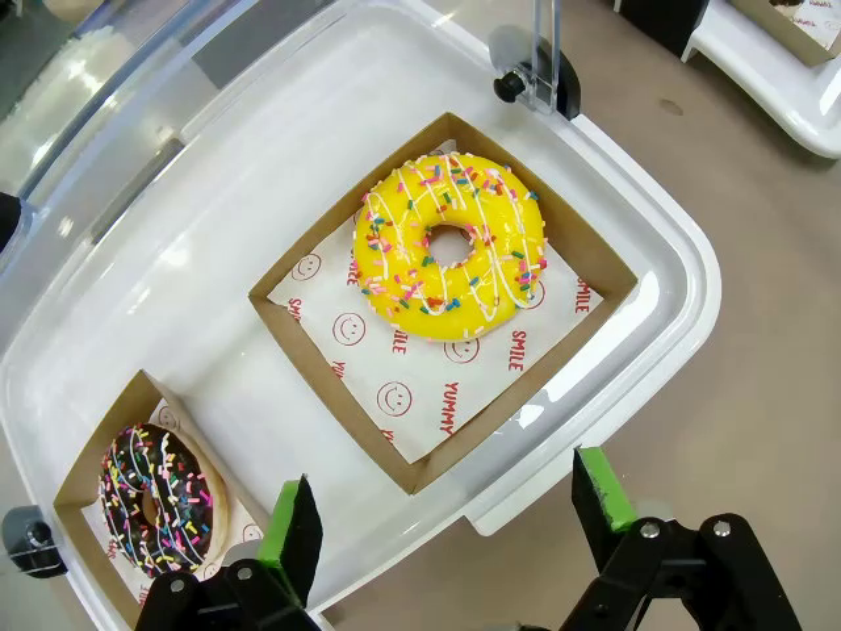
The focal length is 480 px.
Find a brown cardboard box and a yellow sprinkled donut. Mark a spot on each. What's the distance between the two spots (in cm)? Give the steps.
Brown cardboard box: pixel (576, 242), depth ~ 22.3 cm
Yellow sprinkled donut: pixel (451, 303), depth ~ 21.3 cm
Offset in the image plane ~ 7.0 cm
Depth offset = 22.3 - 21.3 = 1.0 cm
Straight-line distance = sqrt(offset in the image plane**2 + depth offset**2) = sqrt(7.0**2 + 1.0**2) = 7.1 cm
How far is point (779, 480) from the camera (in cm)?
20.5
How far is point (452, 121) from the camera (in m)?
0.230
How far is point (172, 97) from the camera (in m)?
0.250
